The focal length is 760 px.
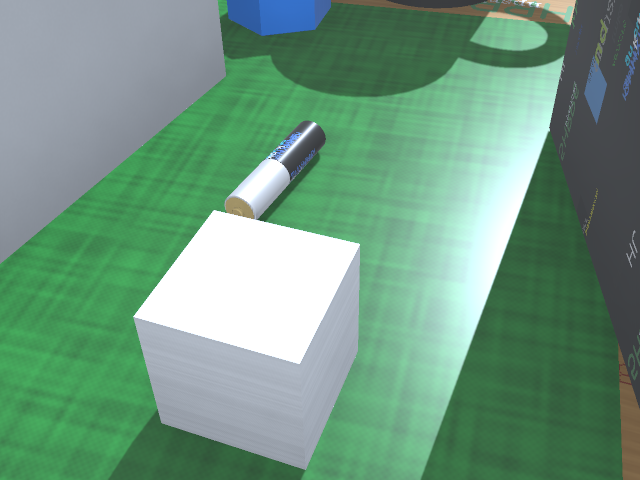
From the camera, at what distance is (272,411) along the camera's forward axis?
150 millimetres

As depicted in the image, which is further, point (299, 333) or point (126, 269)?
point (126, 269)

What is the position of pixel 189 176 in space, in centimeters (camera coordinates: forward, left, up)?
(23.8, 4.1, 2.0)

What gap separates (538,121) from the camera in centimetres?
25.8

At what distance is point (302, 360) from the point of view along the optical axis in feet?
0.453

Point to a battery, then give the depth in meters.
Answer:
(276, 171), 0.223 meters

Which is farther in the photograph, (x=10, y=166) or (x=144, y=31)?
(x=144, y=31)

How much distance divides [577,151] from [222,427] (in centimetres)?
13.0

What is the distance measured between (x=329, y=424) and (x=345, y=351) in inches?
0.64

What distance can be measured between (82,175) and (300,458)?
0.118 meters

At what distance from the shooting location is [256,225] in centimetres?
16.6

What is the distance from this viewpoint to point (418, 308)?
194 mm

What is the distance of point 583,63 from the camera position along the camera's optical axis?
0.707ft

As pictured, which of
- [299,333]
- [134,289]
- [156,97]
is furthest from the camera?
[156,97]

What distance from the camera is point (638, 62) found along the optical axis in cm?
17.3

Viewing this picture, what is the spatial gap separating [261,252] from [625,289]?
87mm

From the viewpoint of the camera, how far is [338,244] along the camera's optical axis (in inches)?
6.34

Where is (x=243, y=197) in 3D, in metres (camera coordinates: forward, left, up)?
(0.213, 0.021, 0.012)
